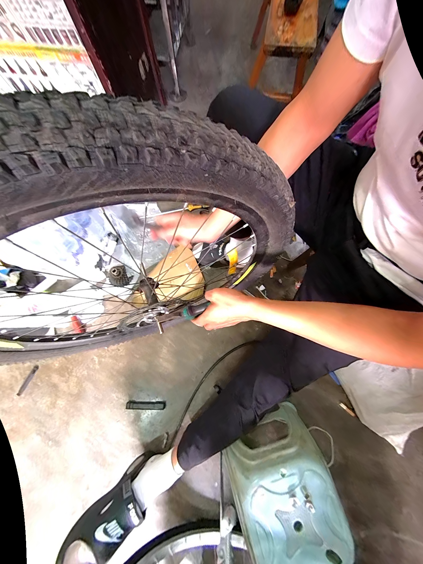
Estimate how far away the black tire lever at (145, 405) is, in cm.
65.0
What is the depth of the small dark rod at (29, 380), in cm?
68.1
